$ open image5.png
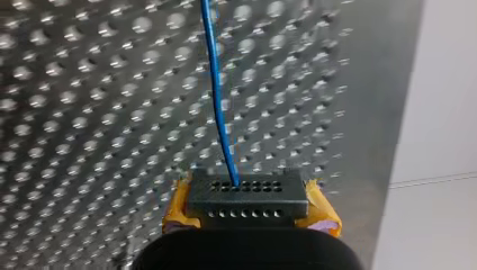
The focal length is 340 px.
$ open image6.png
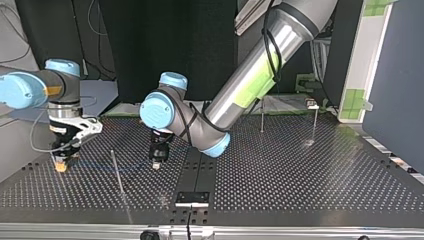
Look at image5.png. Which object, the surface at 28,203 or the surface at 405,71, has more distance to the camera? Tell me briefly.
The surface at 28,203.
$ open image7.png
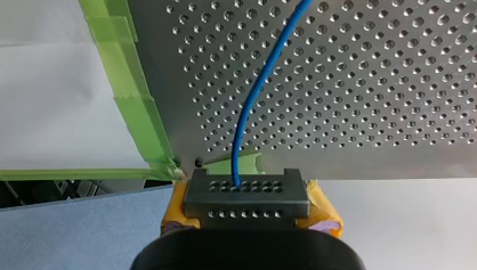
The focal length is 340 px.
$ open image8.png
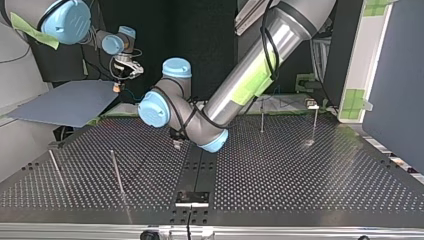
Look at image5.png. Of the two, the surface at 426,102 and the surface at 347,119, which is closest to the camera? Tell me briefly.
That's the surface at 347,119.
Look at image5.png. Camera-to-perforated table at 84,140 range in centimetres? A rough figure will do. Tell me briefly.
It's roughly 24 centimeters from the lens.
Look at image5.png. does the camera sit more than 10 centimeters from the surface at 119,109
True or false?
true
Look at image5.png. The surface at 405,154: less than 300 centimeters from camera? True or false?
true
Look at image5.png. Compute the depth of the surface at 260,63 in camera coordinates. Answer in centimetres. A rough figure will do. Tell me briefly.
Roughly 22 centimeters from the viewpoint.
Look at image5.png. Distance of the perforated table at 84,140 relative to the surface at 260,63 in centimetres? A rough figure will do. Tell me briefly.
My estimate is 14 centimeters.
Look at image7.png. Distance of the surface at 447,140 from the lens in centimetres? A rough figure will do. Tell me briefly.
It's roughly 39 centimeters from the lens.
